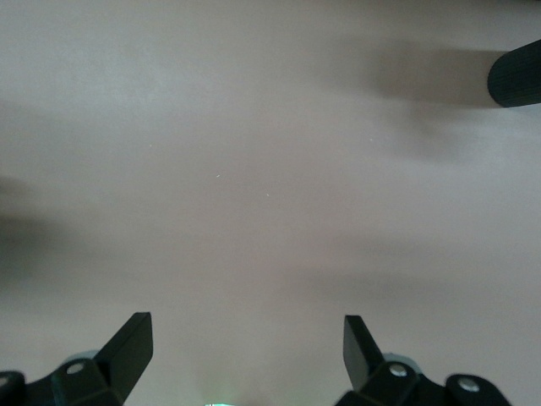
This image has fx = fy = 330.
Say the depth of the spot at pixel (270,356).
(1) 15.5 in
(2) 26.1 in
2
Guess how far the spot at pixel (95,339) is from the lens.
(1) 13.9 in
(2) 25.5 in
2
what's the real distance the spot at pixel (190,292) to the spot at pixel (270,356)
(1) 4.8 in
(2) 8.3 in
2
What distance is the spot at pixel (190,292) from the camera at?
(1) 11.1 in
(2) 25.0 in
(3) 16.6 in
2
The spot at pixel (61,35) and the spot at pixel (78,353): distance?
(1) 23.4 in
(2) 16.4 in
1
